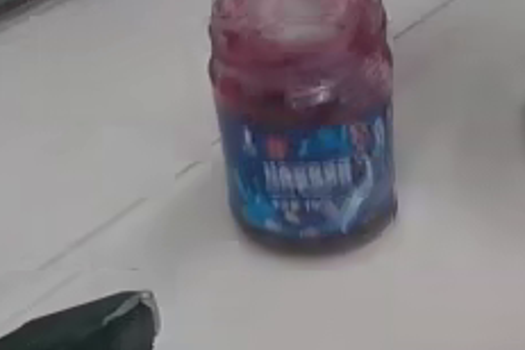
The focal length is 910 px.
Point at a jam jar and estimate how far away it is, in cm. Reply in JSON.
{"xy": [298, 35], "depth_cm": 25.8}
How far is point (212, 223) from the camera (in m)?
0.312
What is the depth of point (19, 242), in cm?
30.7
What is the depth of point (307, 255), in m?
0.298
